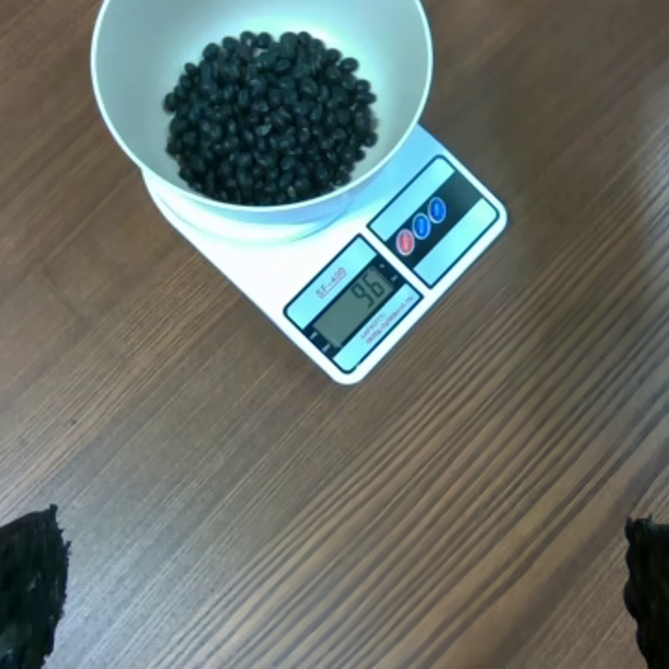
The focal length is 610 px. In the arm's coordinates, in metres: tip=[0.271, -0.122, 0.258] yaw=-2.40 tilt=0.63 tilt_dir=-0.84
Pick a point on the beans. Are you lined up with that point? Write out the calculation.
Beans: pixel (268, 116)
Spot straight below the gripper: (352, 471)
Gap right in the image ~ -0.049 m
Gap up in the image ~ 0.198 m
Image right, in the arm's axes = (cos(yaw), sin(yaw)) = (cos(-2.40), sin(-2.40)) = (-0.737, -0.675)
Image up, in the arm's axes = (-sin(yaw), cos(yaw)) = (0.675, -0.737)
Move = gap right * image right + gap up * image up = -0.049 * (-0.737, -0.675) + 0.198 * (0.675, -0.737) = (0.170, -0.113) m
Target = tip + move = (0.271, -0.122) + (0.170, -0.113) = (0.441, -0.235) m
Distance to move = sqrt(0.170**2 + (-0.113)**2) = 0.204 m
Lined up (within 0.02 m)? 0.204 >= 0.02, so no
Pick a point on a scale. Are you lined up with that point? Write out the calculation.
Scale: pixel (385, 279)
Spot straight below the gripper: (352, 471)
Gap right in the image ~ 0.019 m
Gap up in the image ~ 0.114 m
Image right, in the arm's axes = (cos(yaw), sin(yaw)) = (cos(-2.40), sin(-2.40)) = (-0.737, -0.675)
Image up, in the arm's axes = (-sin(yaw), cos(yaw)) = (0.675, -0.737)
Move = gap right * image right + gap up * image up = 0.019 * (-0.737, -0.675) + 0.114 * (0.675, -0.737) = (0.063, -0.097) m
Target = tip + move = (0.271, -0.122) + (0.063, -0.097) = (0.334, -0.219) m
Distance to move = sqrt(0.063**2 + (-0.097)**2) = 0.116 m
Lined up (within 0.02 m)? 0.116 >= 0.02, so no
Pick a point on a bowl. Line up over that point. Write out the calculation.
Bowl: pixel (116, 77)
Spot straight below the gripper: (352, 471)
Gap right in the image ~ -0.121 m
Gap up in the image ~ 0.196 m
Image right, in the arm's axes = (cos(yaw), sin(yaw)) = (cos(-2.40), sin(-2.40)) = (-0.737, -0.675)
Image up, in the arm's axes = (-sin(yaw), cos(yaw)) = (0.675, -0.737)
Move = gap right * image right + gap up * image up = -0.121 * (-0.737, -0.675) + 0.196 * (0.675, -0.737) = (0.221, -0.063) m
Target = tip + move = (0.271, -0.122) + (0.221, -0.063) = (0.492, -0.185) m
Distance to move = sqrt(0.221**2 + (-0.063)**2) = 0.230 m
Already lined up (within 0.02 m)? 0.230 >= 0.02, so no
